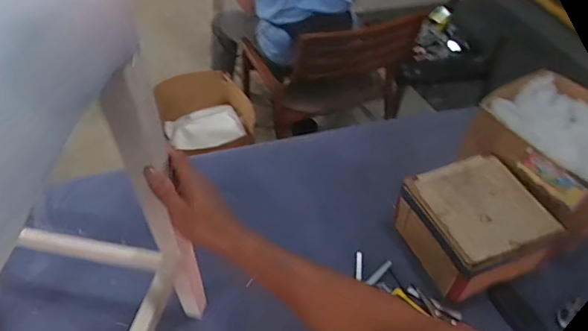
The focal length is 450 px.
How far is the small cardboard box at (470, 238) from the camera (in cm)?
87.5
